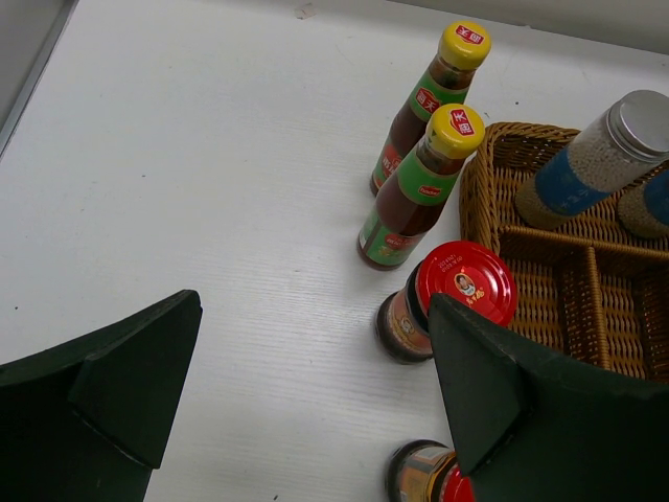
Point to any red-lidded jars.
(x=423, y=476)
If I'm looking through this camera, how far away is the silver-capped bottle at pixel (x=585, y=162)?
339mm.
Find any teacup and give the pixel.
Not in the image.
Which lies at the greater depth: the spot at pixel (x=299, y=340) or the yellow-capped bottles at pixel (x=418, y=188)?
The spot at pixel (x=299, y=340).
